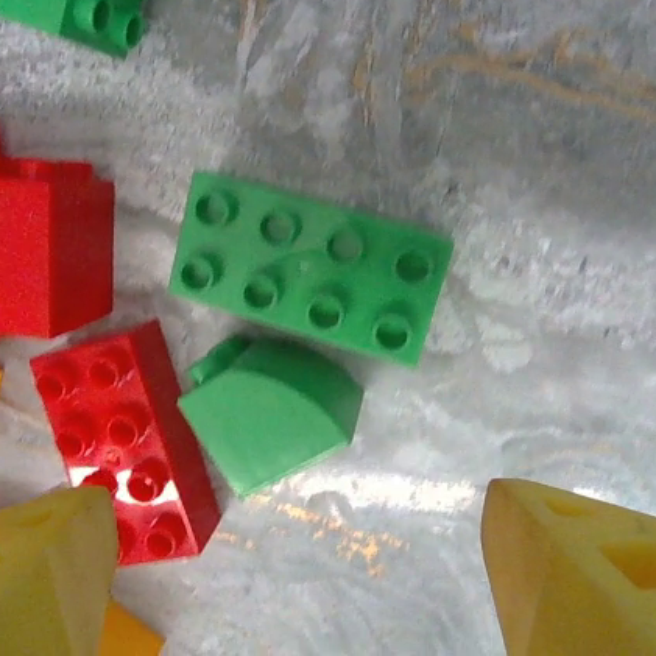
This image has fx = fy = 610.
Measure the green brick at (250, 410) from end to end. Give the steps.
Physical size ≈ 4.0 cm
Edge pixels: (198, 439), (336, 366)
Apparent size = √((336 - 198)² + (439 - 366)²) = 156 px
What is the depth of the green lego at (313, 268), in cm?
14.4
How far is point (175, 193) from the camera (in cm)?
16.7
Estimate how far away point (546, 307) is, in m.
0.153
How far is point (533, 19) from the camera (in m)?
0.142
